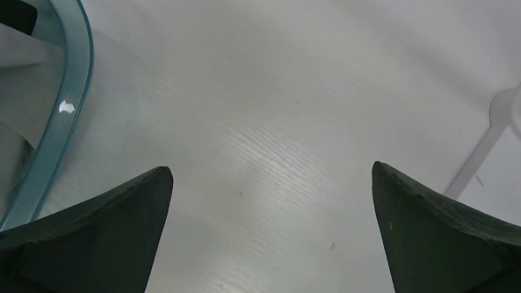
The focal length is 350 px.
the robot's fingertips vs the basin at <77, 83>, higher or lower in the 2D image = Lower.
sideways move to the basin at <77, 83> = Left: 10.7 cm.
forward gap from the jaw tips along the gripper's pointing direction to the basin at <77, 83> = 5.9 cm.
